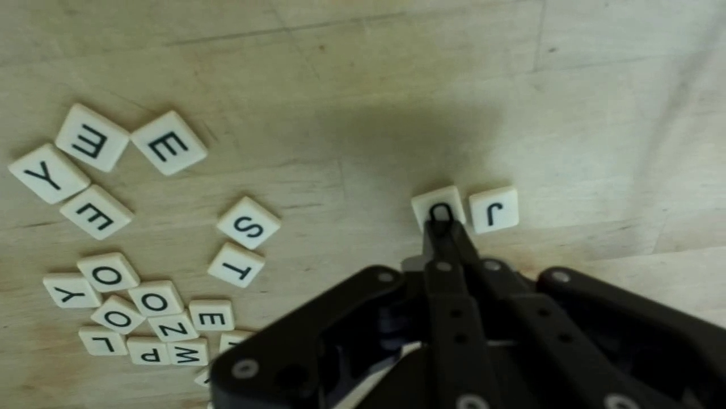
[request] Is the spot at pixel <572, 51> farther from the camera than the spot at pixel <411, 184>, or is it the other way around?
[reply] The farther one is the spot at pixel <411, 184>.
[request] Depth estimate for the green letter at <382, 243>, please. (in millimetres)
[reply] There isn't a green letter in this view.
[request] Is a round letter in the frame? (Y/N)
[reply] Y
[request] Which is nearer in depth, the spot at pixel <42, 39> or the spot at pixel <687, 334>?
[reply] The spot at pixel <687, 334> sits closer.
